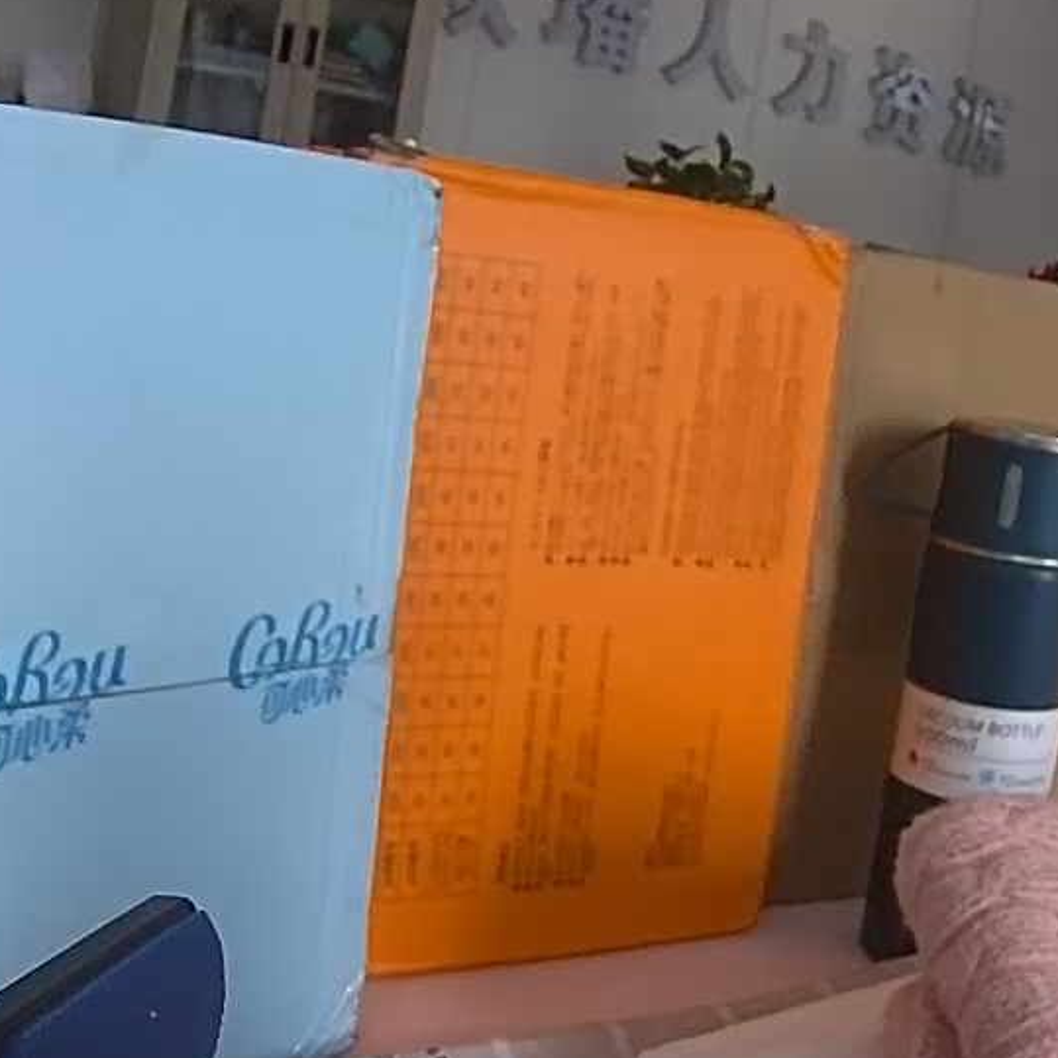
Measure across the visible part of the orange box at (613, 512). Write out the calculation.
Real span ≈ 28.9 cm
Endpoints: (586, 951), (633, 189)
Span in the image = √((633 - 586)² + (951 - 189)²) = 763 px
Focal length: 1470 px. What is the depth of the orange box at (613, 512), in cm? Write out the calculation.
Depth = focal length × real span / span in the image = 1470 × 28.9 / 763 = 55.7 cm
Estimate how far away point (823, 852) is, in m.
0.625
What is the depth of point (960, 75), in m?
5.539
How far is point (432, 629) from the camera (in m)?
0.501
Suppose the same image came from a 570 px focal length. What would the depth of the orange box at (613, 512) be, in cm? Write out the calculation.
Depth = focal length × real span / span in the image = 570 × 28.9 / 763 = 21.6 cm
